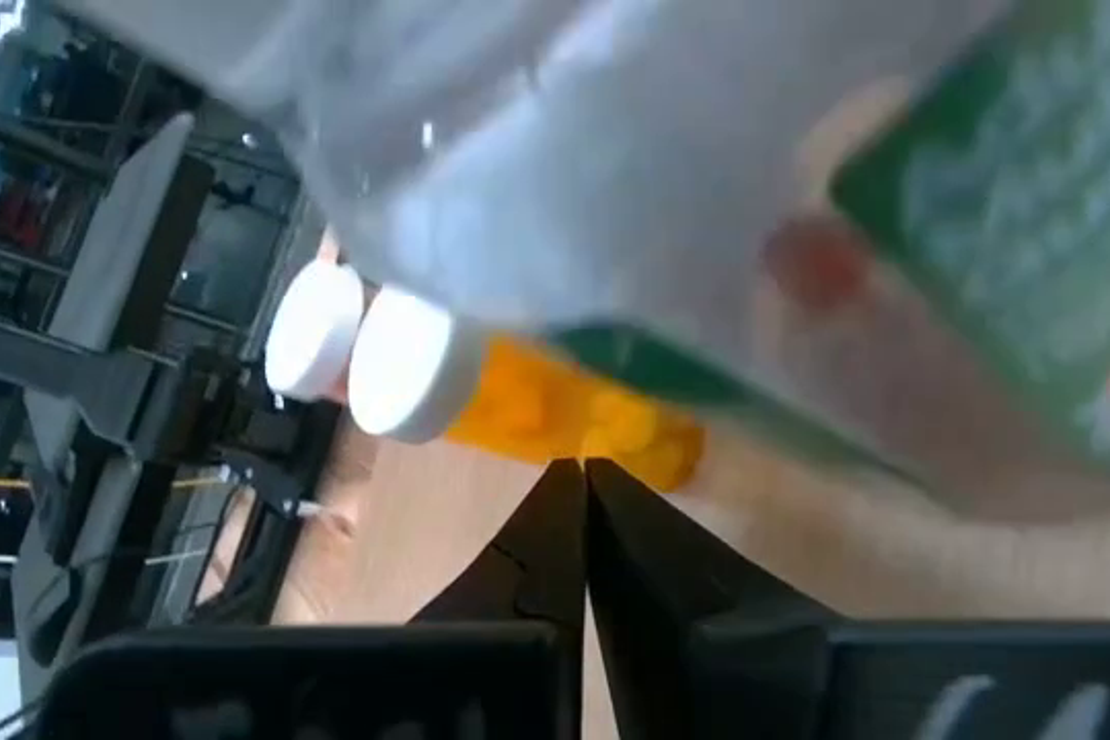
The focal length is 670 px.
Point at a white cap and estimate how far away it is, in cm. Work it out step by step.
Position in the image: (319, 311)
Opposite edges: (293, 396), (334, 263)
Span in the image = sqrt((334 - 293)^2 + (396 - 263)^2) = 139 px
Physical span ≈ 2.7 cm
Distance = focal length * physical span / span in the image = 670 * 2.7 / 139 = 13.0 cm
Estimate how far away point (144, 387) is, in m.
0.482
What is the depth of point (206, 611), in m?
0.551
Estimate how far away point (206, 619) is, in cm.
54.6
